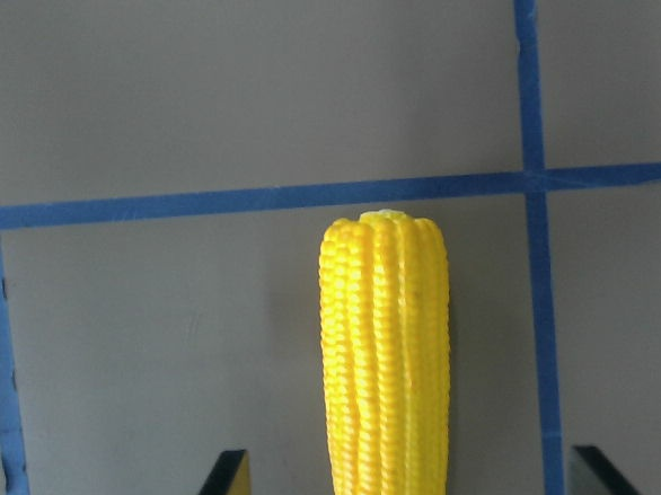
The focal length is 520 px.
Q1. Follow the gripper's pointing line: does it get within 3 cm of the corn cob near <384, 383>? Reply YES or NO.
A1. YES

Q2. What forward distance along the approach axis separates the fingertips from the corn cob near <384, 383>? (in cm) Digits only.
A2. 4

